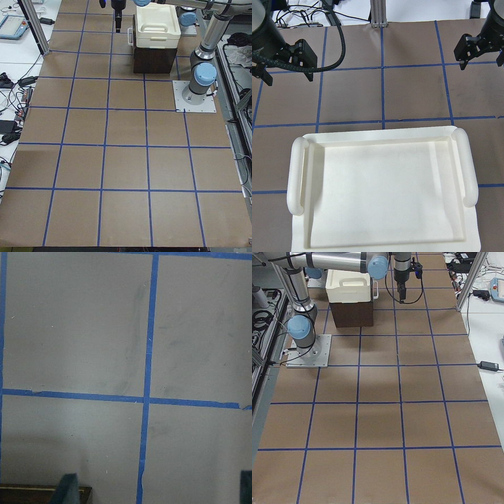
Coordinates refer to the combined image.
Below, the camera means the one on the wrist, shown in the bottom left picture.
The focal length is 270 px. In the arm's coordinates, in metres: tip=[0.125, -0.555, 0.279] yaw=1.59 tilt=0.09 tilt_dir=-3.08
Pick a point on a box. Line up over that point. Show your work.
Box: pixel (22, 495)
Going straight down, the gripper lands at: (147, 413)
Error right in the image ≈ -0.200 m
Error up in the image ≈ -0.122 m
Image right, in the arm's axes = (cos(yaw), sin(yaw)) = (cos(1.59), sin(1.59)) = (-0.019, 1.000)
Image up, in the arm's axes = (-sin(yaw), cos(yaw)) = (-1.000, -0.019)
Move = error right × image right + error up × image up = -0.200 × (-0.019, 1.000) + (-0.122) × (-1.000, -0.019) = (0.126, -0.198) m
New position = tip + move = (0.125, -0.555) + (0.126, -0.198) = (0.251, -0.753) m
Length of the move = √(0.126² + (-0.198)²) = 0.235 m
Already lined up (within 0.02 m)? 0.235 ≥ 0.02, so no
